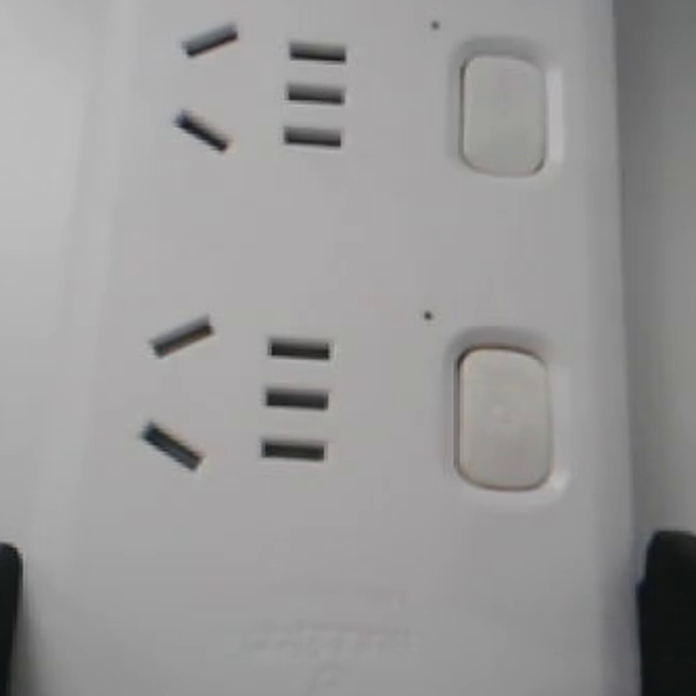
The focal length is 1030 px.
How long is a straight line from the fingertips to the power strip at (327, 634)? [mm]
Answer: Close to 10 mm.
